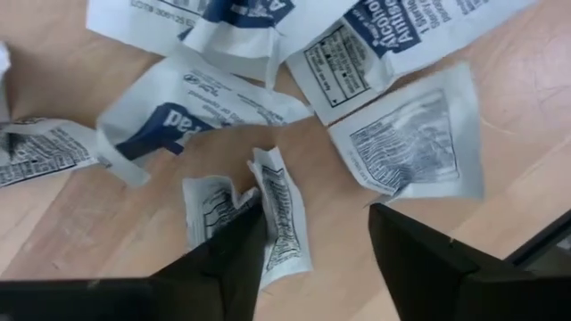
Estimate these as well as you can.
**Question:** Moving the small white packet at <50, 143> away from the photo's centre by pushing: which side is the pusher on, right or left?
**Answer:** Right

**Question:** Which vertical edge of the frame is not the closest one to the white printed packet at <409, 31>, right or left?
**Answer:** Left

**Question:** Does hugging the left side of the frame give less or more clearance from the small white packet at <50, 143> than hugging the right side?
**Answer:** Less

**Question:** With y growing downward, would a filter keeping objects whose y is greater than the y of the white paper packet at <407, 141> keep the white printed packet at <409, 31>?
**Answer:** No

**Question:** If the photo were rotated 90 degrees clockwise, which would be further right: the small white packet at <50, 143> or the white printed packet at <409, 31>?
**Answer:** The white printed packet

